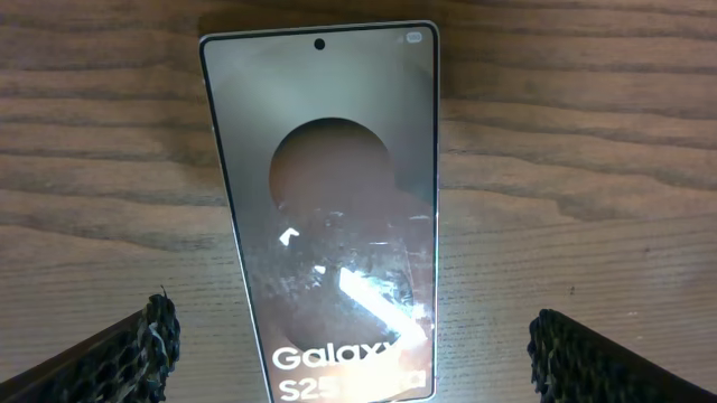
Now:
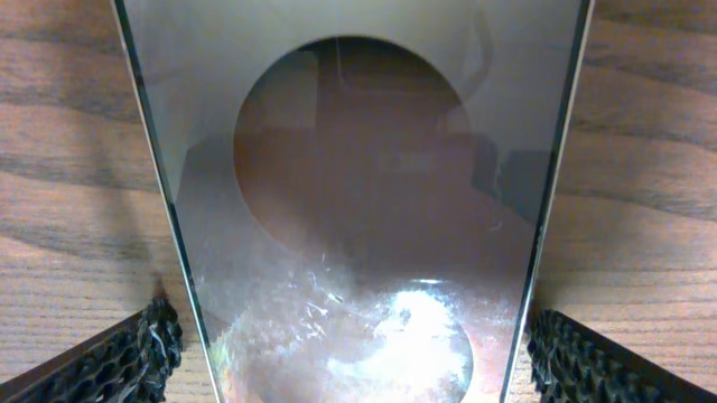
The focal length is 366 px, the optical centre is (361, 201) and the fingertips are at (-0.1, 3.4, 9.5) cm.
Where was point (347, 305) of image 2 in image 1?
[335, 263]
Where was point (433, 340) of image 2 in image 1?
[386, 281]
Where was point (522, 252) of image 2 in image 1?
[430, 222]
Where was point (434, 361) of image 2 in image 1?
[388, 295]
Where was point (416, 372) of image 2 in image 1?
[378, 304]
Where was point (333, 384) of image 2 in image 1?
[330, 317]
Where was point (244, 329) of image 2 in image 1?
[272, 288]
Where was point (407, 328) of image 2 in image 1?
[370, 274]
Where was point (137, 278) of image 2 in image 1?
[203, 261]
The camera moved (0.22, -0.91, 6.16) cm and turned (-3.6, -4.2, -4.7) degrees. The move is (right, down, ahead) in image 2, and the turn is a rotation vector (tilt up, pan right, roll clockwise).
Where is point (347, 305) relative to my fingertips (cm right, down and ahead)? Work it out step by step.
Match in image 1: (335, 263)
Lens distortion: small
With the camera's turn undone = (335, 263) rotated by (3.6, 4.2, 4.7) degrees = (358, 238)
Disparity in y = 238 - 305 = -67 px
Pixels from centre = 238 - 201 = 37 px
Depth = (focal length × move down - pixels from centre × move ahead) / disparity = (366 × (-0.91) - 37 × 6.16) / (-67) = (-333.06 - 227.92) / (-67) = -560.98 / (-67) = 8.4 cm
Right of the camera = (x - centre x) × depth / focal length = (347 - 361) × 8.4 / 366 = -0.3 cm
Down from the camera = (y - centre y) × depth / focal length = (305 - 201) × 8.4 / 366 = 2.4 cm
From the fingertips = (right, down, depth) - fingertips = (-0.3, 2.4, 8.4) - (-0.1, 3.4, 9.5) = (-0.2, -1.0, -1.1) cm
Would the fingertips close on that exact spot? maybe
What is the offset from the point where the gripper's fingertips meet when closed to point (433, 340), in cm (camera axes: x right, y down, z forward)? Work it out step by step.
Match in image 1: (386, 281)
Lens distortion: small
With the camera's turn undone = (386, 281) rotated by (3.6, 4.2, 4.7) degrees = (407, 261)
Disparity in y = 261 - 340 = -79 px
Pixels from centre = 261 - 201 = 60 px
Depth = (focal length × move down - pixels from centre × move ahead) / disparity = (366 × (-0.91) - 60 × 6.16) / (-79) = (-333.06 - 369.6) / (-79) = -702.66 / (-79) = 8.9 cm
Right of the camera = (x - centre x) × depth / focal length = (433 - 361) × 8.9 / 366 = 1.8 cm
Down from the camera = (y - centre y) × depth / focal length = (340 - 201) × 8.9 / 366 = 3.4 cm
From the fingertips = (right, down, depth) - fingertips = (1.8, 3.4, 8.9) - (-0.1, 3.4, 9.5) = (1.9, 0.0, -0.6) cm
Would the fingertips close on that exact spot? yes
